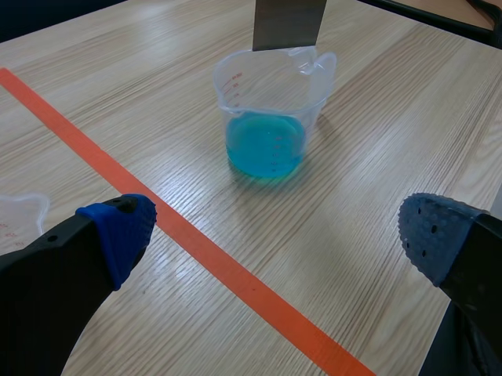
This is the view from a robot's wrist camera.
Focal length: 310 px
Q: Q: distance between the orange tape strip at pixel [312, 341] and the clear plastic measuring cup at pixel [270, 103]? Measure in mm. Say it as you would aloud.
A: two hundred twenty-three millimetres
